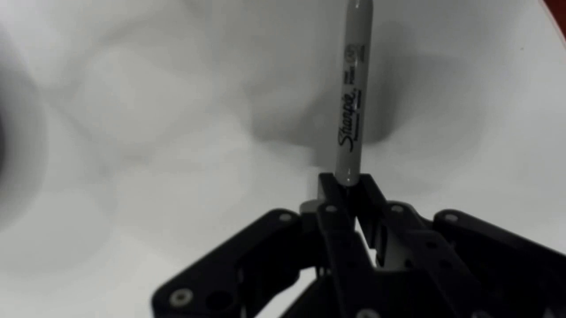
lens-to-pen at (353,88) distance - 15 centimeters
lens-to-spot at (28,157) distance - 20 centimeters
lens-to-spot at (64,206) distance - 22 centimeters
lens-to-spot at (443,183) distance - 21 centimeters
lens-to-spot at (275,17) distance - 17 centimeters
